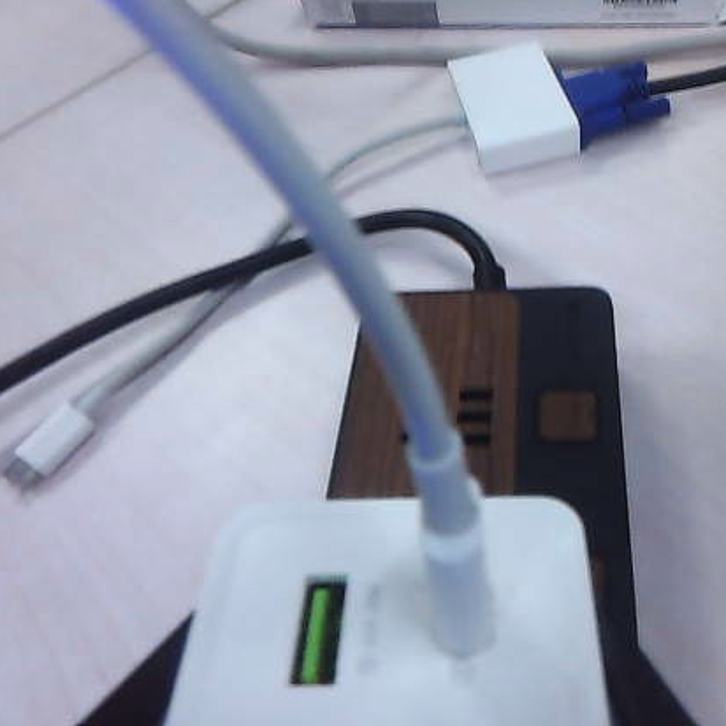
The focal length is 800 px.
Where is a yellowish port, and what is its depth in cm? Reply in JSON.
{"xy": [317, 633], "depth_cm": 8.5}
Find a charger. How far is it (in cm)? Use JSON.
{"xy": [392, 619], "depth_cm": 8.6}
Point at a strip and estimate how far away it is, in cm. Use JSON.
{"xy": [496, 410], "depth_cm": 20.2}
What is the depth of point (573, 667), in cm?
8.2
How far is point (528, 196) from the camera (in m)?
0.298
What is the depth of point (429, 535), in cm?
7.6
